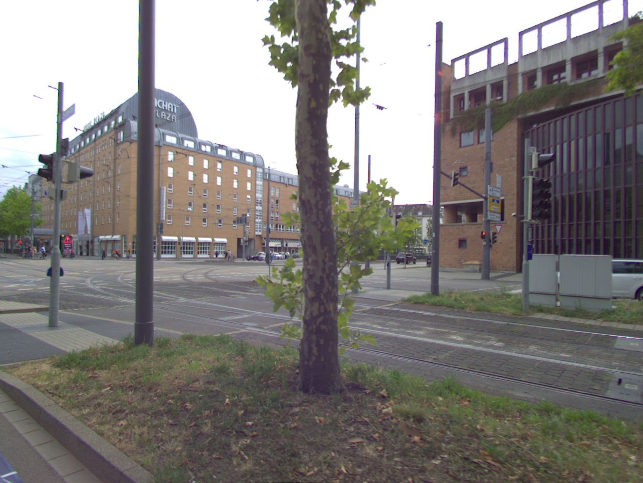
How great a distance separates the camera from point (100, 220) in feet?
241

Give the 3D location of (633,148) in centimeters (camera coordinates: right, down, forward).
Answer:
(1959, -571, 2672)

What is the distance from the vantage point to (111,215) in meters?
68.9

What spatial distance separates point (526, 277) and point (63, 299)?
13.4 meters

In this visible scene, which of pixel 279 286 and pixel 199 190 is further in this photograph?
pixel 199 190

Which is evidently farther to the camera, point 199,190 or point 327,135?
point 199,190

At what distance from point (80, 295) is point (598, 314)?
50.1ft

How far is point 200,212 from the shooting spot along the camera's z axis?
248ft

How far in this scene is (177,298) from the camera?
1289cm

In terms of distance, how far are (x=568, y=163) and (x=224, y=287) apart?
1064 inches

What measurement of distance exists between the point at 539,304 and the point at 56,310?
1283 centimetres

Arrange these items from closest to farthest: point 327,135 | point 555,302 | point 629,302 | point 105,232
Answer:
point 327,135, point 555,302, point 629,302, point 105,232

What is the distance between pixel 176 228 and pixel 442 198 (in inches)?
1944

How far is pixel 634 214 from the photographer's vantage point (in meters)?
26.7

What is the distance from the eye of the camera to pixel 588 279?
11099 mm

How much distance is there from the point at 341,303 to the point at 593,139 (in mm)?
25986

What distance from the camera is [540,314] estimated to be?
35.8ft

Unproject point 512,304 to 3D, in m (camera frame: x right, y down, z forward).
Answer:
(5.32, 1.72, 11.65)

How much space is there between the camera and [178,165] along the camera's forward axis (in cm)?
7177

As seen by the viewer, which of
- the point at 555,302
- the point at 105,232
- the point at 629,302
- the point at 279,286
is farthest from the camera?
the point at 105,232

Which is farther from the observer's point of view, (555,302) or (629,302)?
(629,302)

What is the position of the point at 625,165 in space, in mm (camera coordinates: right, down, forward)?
(19415, -4734, 27196)

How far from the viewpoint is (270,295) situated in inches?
572
